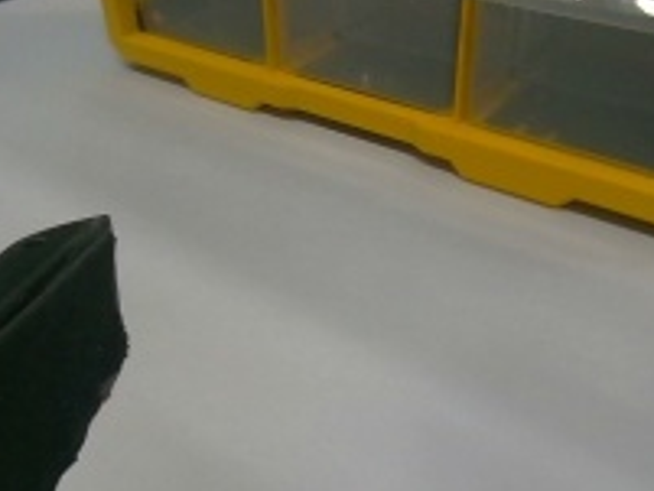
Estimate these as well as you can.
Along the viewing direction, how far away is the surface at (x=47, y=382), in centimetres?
7.8 centimetres.

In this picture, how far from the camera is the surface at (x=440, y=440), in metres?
0.233 metres.

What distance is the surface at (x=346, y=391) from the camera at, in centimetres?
25.1 centimetres.

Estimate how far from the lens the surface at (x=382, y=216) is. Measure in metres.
0.335 metres.

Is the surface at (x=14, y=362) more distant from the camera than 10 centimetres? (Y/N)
N.

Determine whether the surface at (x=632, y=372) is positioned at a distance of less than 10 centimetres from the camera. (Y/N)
N.

